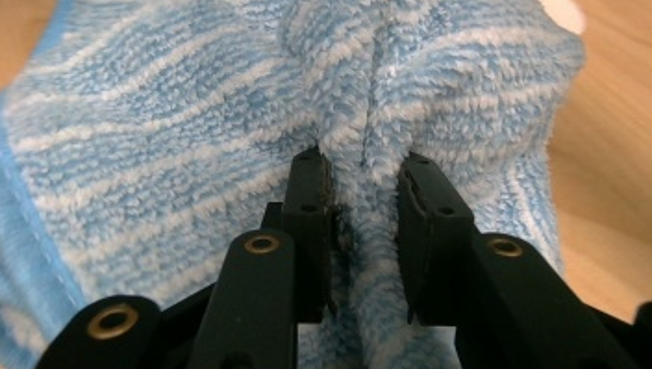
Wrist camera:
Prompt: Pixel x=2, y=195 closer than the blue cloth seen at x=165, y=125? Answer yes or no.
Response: Yes

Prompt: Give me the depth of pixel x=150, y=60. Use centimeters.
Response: 13.2cm

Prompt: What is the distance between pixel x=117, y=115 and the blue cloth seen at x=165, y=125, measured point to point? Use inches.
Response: 0.6in

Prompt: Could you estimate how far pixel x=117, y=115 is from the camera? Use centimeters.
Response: 11.7cm

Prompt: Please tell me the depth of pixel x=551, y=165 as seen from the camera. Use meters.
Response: 0.149m

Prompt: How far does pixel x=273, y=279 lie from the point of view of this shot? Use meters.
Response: 0.064m

